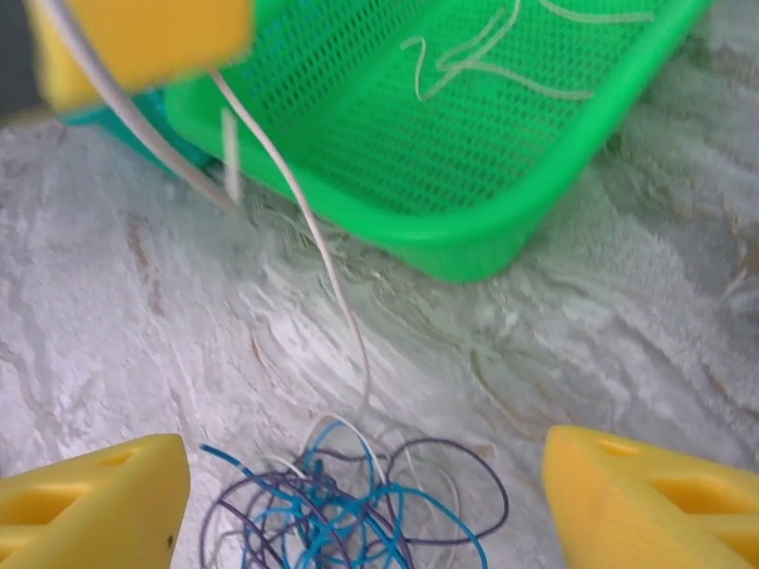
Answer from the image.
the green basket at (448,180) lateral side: Right.
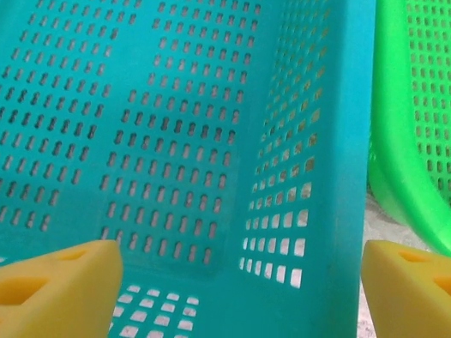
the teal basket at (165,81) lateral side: Left.
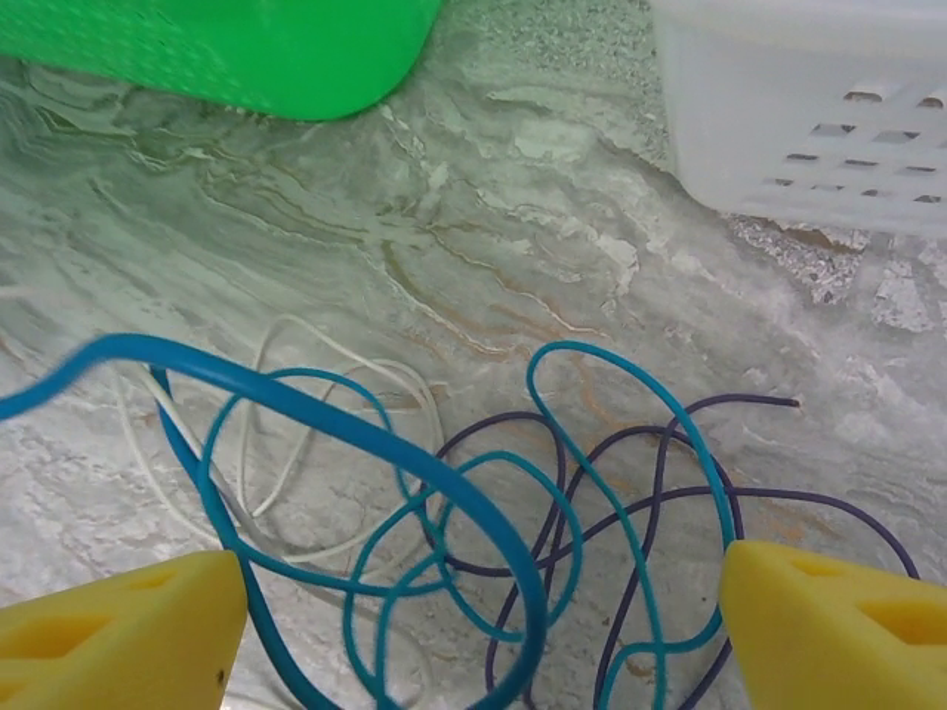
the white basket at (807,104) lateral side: Right.
